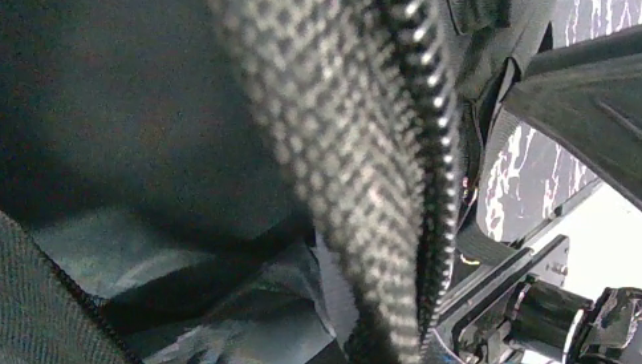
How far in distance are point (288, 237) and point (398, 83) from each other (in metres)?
0.208

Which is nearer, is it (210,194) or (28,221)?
(28,221)

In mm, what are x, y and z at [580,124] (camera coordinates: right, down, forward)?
(104, -23, 221)

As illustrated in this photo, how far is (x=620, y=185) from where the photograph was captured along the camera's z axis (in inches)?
8.44

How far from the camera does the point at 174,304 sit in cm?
23.8

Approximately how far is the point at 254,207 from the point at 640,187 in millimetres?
160

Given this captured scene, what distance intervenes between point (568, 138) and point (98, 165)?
177 millimetres

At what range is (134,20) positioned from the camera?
204mm

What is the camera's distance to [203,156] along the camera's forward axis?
232 millimetres

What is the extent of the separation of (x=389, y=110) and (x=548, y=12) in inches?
10.73

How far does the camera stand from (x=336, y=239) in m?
0.063

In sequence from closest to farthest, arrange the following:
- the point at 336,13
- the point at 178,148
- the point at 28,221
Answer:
the point at 336,13
the point at 28,221
the point at 178,148

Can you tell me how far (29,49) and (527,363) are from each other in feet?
1.591

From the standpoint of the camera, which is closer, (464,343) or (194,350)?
(194,350)

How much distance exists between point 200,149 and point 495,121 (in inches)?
6.88

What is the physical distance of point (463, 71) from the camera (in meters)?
0.288

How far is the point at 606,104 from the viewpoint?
21.0 cm

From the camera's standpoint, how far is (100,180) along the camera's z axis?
21.0 centimetres

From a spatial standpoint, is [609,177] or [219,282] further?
[219,282]

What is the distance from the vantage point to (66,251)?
207 mm

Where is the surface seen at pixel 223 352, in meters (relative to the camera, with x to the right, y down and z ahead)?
(-0.036, 0.065, 0.219)

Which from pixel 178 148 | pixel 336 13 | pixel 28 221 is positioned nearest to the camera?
pixel 336 13

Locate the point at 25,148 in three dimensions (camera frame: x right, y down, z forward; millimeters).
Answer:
(-89, -10, 191)
